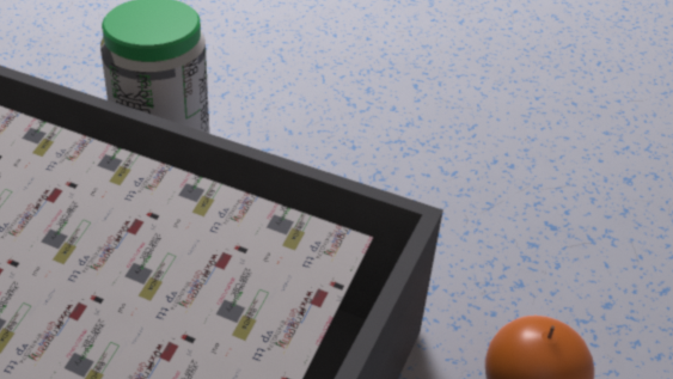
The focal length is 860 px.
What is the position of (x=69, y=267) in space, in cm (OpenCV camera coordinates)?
(-16.2, 4.7, 51.8)

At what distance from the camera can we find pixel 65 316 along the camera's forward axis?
19.64 inches

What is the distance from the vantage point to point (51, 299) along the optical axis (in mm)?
506

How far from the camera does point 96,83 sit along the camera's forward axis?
838mm

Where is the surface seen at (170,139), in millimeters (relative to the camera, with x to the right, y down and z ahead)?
(-117, -35, 600)

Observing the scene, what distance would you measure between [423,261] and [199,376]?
0.516ft

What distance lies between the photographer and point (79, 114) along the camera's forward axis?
24.55 inches

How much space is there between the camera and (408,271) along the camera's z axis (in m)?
0.508

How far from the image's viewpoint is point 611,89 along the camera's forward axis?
880 millimetres

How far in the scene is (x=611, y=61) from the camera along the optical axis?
919mm

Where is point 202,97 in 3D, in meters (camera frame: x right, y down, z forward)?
(-0.106, -0.073, 0.676)

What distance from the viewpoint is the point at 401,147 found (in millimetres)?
789

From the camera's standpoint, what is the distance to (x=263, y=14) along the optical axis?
0.954 m
